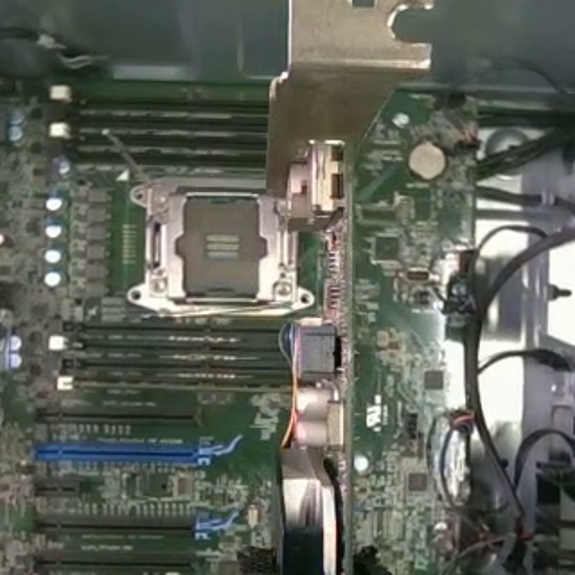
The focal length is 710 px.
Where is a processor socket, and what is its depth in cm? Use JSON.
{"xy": [218, 243], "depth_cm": 39.3}
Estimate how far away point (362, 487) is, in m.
0.40
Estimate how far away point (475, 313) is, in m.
0.39
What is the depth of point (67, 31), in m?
0.33
